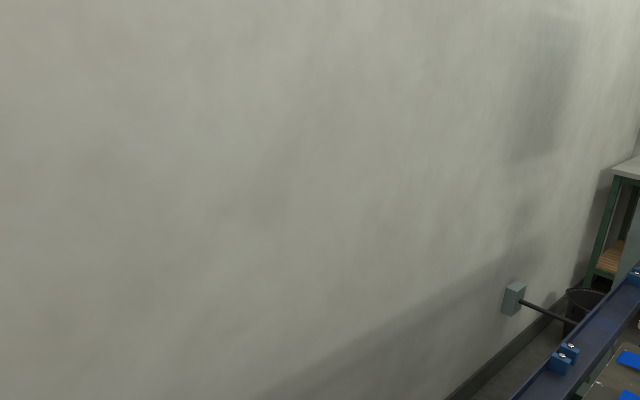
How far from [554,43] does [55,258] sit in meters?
1.687

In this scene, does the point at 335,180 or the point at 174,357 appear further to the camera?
the point at 335,180

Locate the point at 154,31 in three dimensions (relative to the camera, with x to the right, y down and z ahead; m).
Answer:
(-0.229, -0.233, 0.720)

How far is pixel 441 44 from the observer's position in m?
1.259

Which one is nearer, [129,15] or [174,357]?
[129,15]

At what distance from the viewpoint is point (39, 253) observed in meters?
0.692

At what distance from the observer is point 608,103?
2.459m

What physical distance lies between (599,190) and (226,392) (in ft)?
8.187

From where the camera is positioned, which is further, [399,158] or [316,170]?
[399,158]

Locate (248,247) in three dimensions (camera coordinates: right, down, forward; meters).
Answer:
(-0.134, 0.089, 0.977)

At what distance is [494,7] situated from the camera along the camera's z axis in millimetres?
1396

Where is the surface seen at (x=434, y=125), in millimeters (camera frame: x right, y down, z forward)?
(296, -193, 1345)

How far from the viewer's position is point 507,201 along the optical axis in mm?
1875

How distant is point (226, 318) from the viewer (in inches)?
38.93

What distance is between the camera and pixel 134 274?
81.0 cm

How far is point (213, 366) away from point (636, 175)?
2.414 m

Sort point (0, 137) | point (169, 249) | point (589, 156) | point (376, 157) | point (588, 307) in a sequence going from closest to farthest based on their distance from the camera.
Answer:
point (0, 137) < point (169, 249) < point (376, 157) < point (589, 156) < point (588, 307)

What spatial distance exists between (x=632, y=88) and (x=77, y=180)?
2.852 metres

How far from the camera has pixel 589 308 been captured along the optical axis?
8.728 feet

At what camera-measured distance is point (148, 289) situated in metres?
0.838

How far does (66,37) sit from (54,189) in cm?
19.5

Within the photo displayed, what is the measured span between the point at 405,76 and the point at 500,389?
162.1 cm

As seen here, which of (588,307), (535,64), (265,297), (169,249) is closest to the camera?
(169,249)
